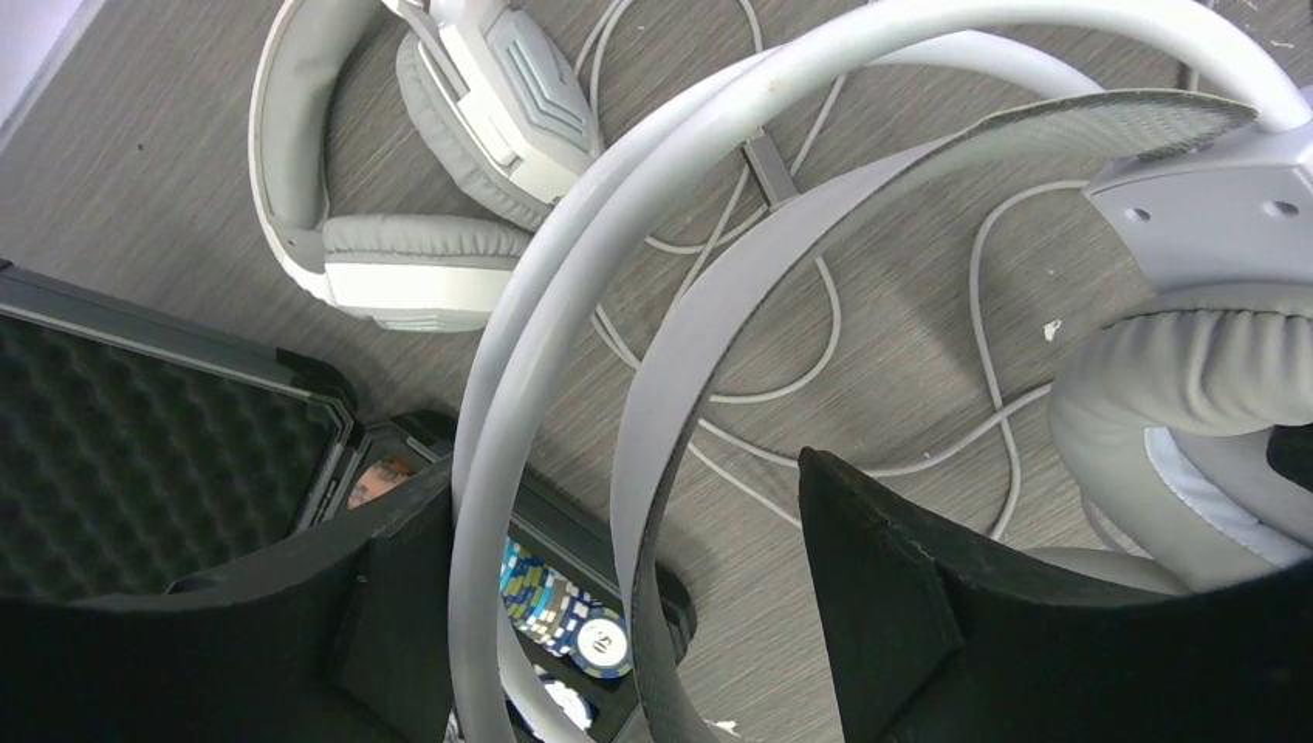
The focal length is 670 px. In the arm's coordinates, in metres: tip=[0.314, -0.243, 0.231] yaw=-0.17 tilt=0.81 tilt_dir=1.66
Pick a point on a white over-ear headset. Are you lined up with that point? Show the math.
White over-ear headset: at (1183, 380)
Going straight down, the gripper lands at: (756, 371)
Offset right in the image ≈ 0.107 m
Offset up in the image ≈ 0.019 m
Image right, in the arm's axes = (cos(yaw), sin(yaw)) = (cos(-0.17), sin(-0.17)) = (0.986, -0.169)
Image up, in the arm's axes = (-sin(yaw), cos(yaw)) = (0.169, 0.986)
Move = offset right × image right + offset up × image up = 0.107 × (0.986, -0.169) + 0.019 × (0.169, 0.986) = (0.109, 0.001) m
New position = tip + move = (0.314, -0.243) + (0.109, 0.001) = (0.423, -0.242) m
Length of the move = √(0.109² + 0.001²) = 0.109 m
Lined up (within 0.02 m)? 0.109 ≥ 0.02, so no
